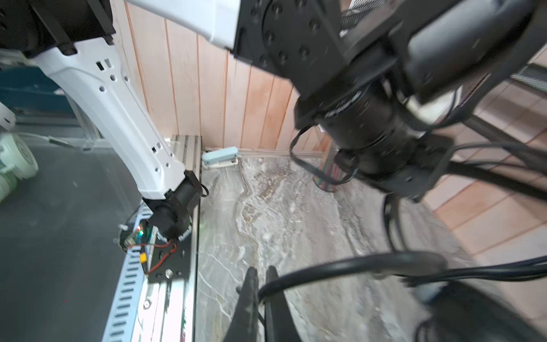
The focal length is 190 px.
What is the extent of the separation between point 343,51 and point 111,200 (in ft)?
1.710

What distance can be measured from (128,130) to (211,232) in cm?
26.8

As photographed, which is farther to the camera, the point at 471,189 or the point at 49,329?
the point at 471,189

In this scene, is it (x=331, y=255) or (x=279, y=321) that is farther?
(x=331, y=255)

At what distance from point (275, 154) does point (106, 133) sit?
519 millimetres

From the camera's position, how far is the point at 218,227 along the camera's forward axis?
17.37 inches

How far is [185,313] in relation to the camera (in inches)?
12.79

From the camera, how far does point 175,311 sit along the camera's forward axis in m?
0.325

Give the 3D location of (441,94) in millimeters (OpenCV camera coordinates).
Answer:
(115, -43, 121)

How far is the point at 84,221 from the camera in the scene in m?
0.394

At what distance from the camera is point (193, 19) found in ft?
0.408

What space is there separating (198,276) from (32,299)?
250 mm

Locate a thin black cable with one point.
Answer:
[355, 264]

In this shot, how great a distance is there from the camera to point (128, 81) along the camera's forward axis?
0.238m

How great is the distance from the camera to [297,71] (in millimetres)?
125

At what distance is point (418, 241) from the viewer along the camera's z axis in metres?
0.516

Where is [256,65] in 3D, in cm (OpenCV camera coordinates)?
(-0.2, -6.4, 12.8)
